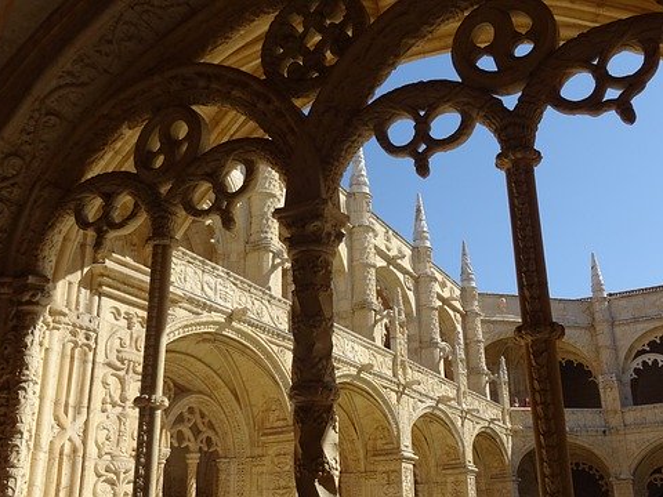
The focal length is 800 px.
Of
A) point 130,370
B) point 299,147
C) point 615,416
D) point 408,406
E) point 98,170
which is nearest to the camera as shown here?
point 299,147

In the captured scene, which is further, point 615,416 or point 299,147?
point 615,416

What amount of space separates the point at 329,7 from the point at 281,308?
7.83m

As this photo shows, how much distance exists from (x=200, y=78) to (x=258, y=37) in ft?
3.06

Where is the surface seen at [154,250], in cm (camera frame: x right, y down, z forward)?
(-98, 1, 449)

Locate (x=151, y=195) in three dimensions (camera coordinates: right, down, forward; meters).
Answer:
(-1.02, -0.30, 4.56)

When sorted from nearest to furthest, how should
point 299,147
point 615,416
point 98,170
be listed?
1. point 299,147
2. point 98,170
3. point 615,416

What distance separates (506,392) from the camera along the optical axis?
20.8 meters

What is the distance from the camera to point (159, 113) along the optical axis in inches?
185

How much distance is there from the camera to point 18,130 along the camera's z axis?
4757 mm

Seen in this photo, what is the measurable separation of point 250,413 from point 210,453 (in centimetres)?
316

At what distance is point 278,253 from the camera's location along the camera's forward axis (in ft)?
43.7

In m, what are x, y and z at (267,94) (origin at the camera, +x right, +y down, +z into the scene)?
(-0.35, -0.83, 4.34)

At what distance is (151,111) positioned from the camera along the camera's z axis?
15.6ft

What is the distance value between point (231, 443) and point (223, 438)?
0.15 m

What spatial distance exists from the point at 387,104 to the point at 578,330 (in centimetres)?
2155

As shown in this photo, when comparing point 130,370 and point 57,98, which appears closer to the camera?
point 57,98

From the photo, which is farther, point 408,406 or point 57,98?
point 408,406

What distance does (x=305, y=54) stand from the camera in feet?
14.4

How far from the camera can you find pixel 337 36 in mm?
4330

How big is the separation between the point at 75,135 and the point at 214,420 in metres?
7.23

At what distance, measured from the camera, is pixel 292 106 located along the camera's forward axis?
426 cm

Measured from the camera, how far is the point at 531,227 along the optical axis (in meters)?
3.61
